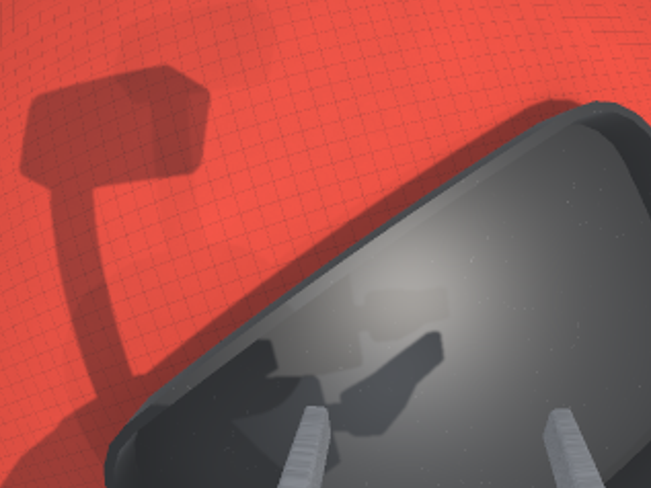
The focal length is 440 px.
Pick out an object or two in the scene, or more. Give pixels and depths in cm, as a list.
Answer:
- tray (446, 394): 17.4 cm

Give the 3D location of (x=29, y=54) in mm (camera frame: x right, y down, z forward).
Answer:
(-142, -92, 165)

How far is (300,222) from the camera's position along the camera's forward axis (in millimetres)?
173

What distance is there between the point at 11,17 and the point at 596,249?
1.008 ft

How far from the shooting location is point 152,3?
0.549 feet

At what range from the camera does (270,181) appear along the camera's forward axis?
17.2 cm

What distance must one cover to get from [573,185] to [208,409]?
0.612 feet

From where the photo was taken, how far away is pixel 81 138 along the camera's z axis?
167mm

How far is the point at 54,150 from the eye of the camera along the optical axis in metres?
0.167

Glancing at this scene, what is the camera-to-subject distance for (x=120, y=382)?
6.71 inches

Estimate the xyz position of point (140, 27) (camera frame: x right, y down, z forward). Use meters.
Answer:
(-0.083, -0.095, 0.167)

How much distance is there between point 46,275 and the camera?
16.8 cm

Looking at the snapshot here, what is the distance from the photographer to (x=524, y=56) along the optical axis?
0.176 m

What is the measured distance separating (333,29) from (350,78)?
2.4cm
